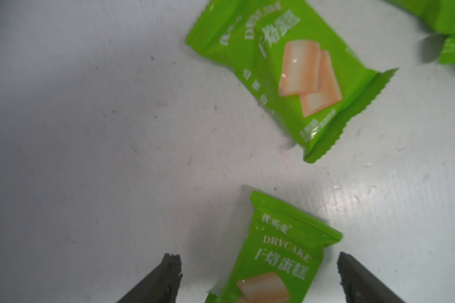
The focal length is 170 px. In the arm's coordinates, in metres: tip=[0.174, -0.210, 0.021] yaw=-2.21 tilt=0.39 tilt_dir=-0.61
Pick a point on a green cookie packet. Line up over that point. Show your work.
Green cookie packet: at (442, 13)
Going straight down, the gripper lands at: (246, 250)
Offset right in the picture ≈ 0.096 m
Offset up in the picture ≈ 0.119 m
Picture right, in the arm's axes = (cos(yaw), sin(yaw)) = (cos(-2.21), sin(-2.21)) = (-0.597, -0.803)
Picture up, in the arm's axes = (-sin(yaw), cos(yaw)) = (0.803, -0.597)
Move = offset right × picture right + offset up × picture up = 0.096 × (-0.597, -0.803) + 0.119 × (0.803, -0.597) = (0.038, -0.148) m
New position = tip + move = (0.174, -0.210) + (0.038, -0.148) = (0.212, -0.358) m
Length of the move = √(0.038² + (-0.148)²) = 0.153 m
Lined up before moving (within 0.02 m)? 0.153 ≥ 0.02, so no
